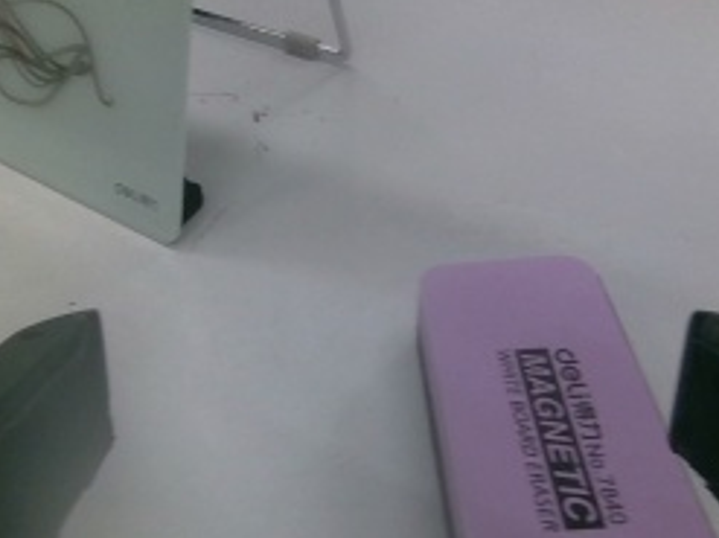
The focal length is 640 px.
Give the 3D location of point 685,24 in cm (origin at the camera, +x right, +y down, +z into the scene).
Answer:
(16.6, -12.5, 33.4)

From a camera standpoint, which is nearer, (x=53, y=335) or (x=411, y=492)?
(x=53, y=335)

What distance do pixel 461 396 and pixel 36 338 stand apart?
3.99 inches

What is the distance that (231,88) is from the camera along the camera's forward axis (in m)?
0.30

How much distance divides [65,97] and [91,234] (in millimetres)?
51

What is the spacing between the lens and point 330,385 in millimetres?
188

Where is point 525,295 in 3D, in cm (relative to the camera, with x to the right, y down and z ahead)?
(4.5, 0.7, 17.4)

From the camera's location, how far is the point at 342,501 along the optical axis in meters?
0.16

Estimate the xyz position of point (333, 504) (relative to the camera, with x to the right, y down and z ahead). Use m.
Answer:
(-0.007, 0.062, 0.163)

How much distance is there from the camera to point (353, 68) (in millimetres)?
313

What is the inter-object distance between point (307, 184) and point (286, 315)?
0.07m

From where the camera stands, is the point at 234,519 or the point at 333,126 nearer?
the point at 234,519

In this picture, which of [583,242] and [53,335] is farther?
[583,242]

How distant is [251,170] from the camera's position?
0.853ft

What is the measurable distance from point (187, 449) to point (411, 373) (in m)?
0.07

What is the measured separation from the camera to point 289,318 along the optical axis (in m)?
0.21

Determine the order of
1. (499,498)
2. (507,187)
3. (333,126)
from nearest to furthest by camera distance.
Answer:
(499,498)
(507,187)
(333,126)

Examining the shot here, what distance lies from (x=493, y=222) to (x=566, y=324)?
7.5 cm

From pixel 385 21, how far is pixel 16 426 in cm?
32.0

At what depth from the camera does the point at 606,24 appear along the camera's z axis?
1.100 ft

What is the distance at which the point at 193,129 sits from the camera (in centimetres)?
28.1

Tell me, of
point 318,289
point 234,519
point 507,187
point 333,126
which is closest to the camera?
point 234,519

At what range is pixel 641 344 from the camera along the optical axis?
0.20m
